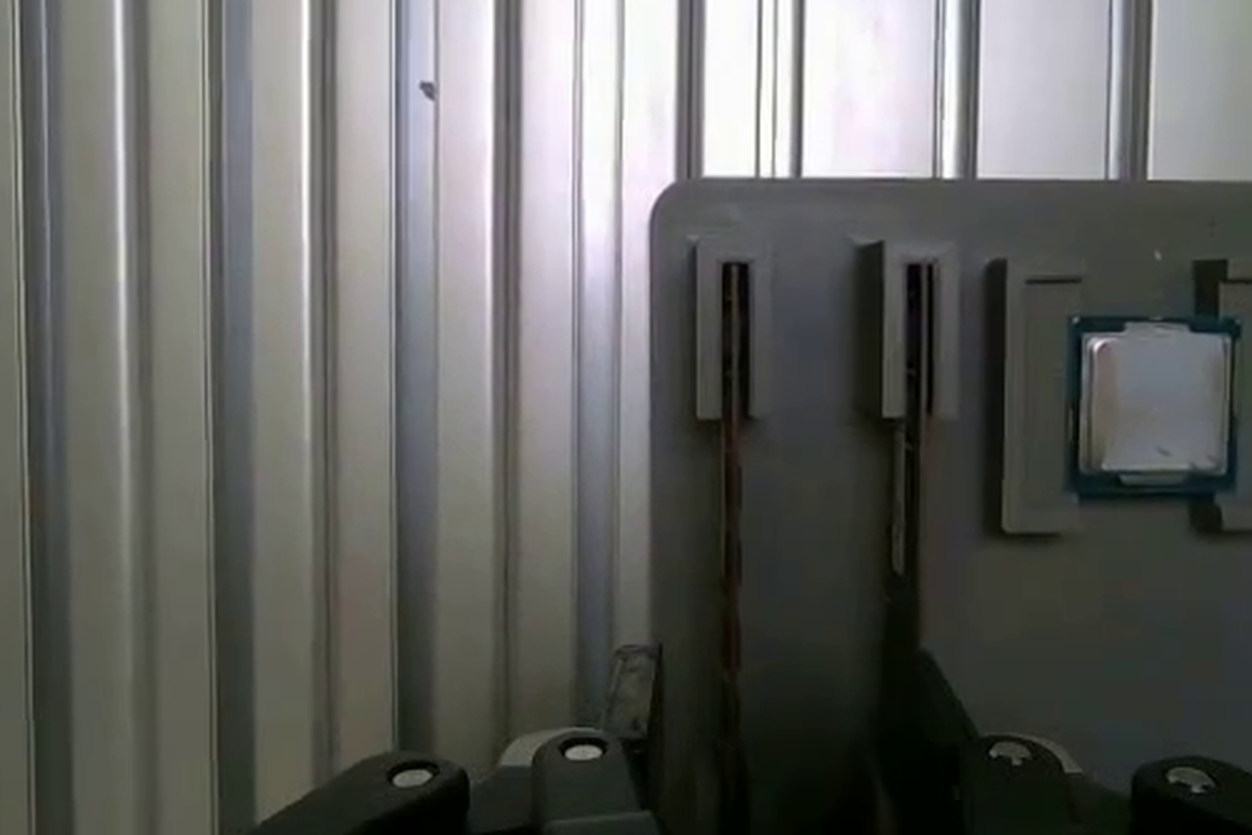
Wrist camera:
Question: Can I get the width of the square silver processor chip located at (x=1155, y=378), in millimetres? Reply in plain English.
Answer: 32 mm wide.

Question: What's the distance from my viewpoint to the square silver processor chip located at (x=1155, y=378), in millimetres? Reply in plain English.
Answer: Approximately 203 mm.

